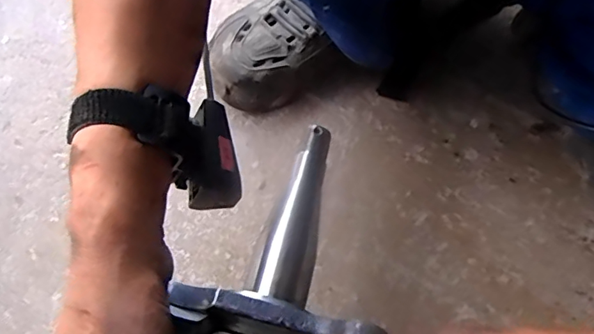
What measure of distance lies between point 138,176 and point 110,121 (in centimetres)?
3.3

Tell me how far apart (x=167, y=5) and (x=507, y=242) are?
0.373m

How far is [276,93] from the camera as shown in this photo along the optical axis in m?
0.495

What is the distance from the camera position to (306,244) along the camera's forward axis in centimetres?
32.2

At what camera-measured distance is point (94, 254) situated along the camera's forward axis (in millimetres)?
239

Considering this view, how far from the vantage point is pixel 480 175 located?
510 mm

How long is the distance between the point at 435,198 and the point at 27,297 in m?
0.375

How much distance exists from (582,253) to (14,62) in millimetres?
583

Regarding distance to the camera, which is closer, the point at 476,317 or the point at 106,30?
the point at 106,30

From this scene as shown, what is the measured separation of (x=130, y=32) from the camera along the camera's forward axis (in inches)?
10.57

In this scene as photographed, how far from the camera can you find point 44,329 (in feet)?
1.310

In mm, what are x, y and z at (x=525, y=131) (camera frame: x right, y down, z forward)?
(236, -37, 541)

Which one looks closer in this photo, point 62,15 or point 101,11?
point 101,11

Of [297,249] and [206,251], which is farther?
[206,251]

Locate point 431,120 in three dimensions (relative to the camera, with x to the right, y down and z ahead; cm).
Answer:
(13.7, -4.9, 52.7)

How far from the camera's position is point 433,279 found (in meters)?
0.464

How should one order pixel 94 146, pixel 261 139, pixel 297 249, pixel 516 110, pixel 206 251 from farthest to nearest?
pixel 516 110, pixel 261 139, pixel 206 251, pixel 297 249, pixel 94 146

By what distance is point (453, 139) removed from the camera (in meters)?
0.521

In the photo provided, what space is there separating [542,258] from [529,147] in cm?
11.6

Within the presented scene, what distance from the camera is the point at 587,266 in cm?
48.6

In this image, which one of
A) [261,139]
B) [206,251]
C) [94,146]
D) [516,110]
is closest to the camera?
[94,146]

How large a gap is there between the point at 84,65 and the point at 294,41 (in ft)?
0.817

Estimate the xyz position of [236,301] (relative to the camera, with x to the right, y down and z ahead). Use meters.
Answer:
(-0.032, 0.071, 0.266)
